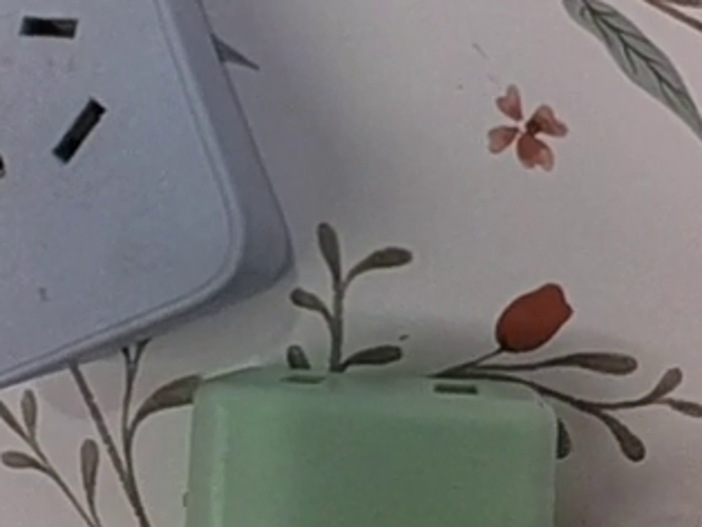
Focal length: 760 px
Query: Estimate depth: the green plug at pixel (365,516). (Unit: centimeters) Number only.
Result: 8
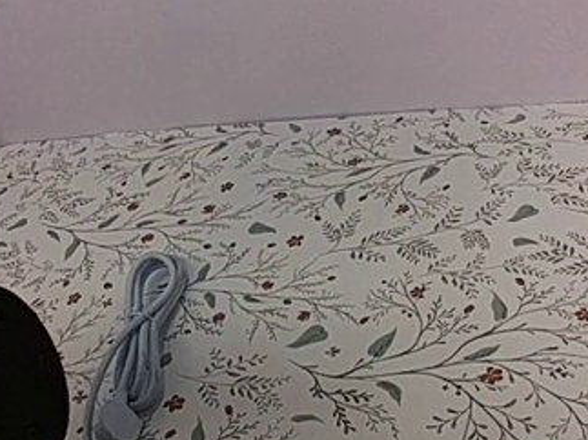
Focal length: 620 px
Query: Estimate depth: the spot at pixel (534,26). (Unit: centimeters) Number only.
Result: 62
